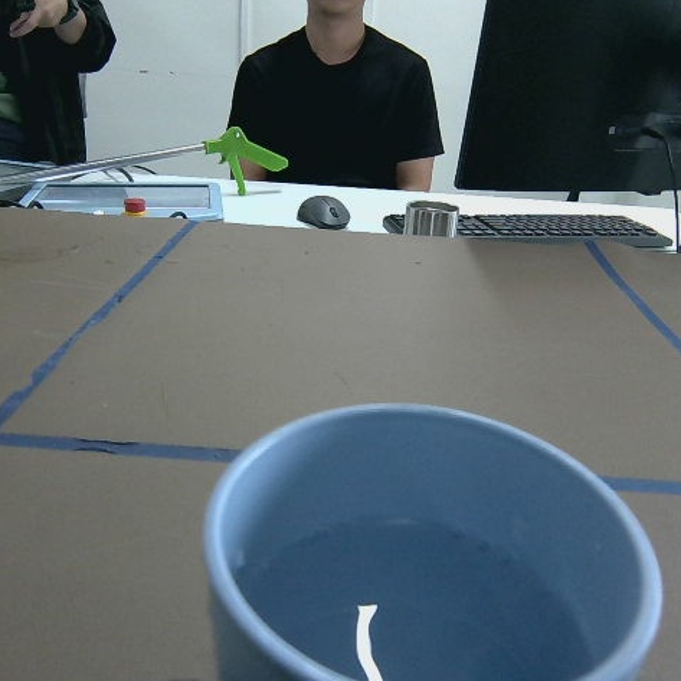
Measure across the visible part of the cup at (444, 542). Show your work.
Physical span ≈ 7.7 cm
Opposite edges: (205, 542), (650, 542)
Span in the image = 650 − 205 = 445 px
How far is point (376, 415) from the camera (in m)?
0.150
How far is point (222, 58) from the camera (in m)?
2.396
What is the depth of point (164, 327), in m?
0.445
